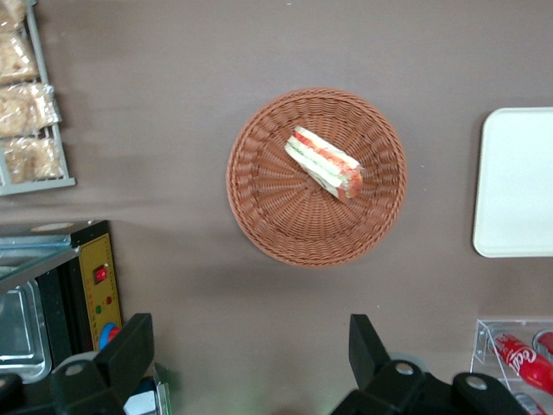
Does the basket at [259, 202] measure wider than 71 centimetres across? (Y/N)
N
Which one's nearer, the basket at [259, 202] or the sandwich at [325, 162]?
The sandwich
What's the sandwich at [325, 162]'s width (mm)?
Approx. 55 millimetres
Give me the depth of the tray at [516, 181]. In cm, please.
Approx. 60 centimetres
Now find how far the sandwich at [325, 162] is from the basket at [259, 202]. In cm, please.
Approx. 16 centimetres
